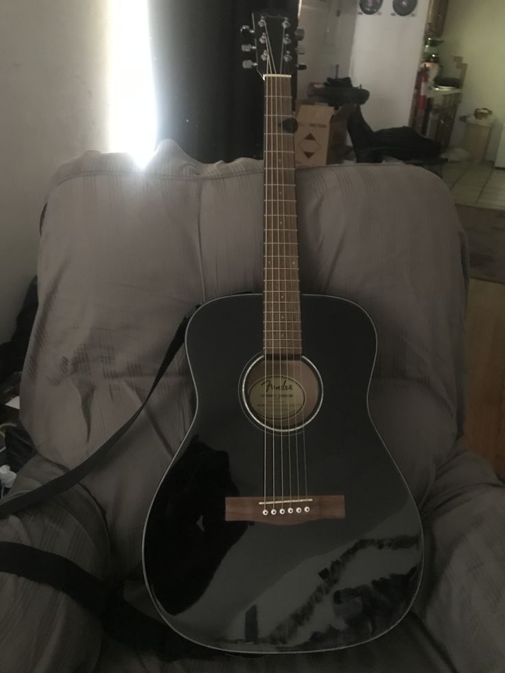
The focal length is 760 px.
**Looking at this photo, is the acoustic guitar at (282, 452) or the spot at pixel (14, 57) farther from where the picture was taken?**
The spot at pixel (14, 57).

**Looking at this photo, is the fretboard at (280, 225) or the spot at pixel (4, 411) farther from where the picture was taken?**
The spot at pixel (4, 411).

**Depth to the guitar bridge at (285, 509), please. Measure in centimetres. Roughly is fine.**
113 cm.

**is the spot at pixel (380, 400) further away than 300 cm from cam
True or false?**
False.

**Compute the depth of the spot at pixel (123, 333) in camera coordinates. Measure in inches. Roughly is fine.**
50 in.

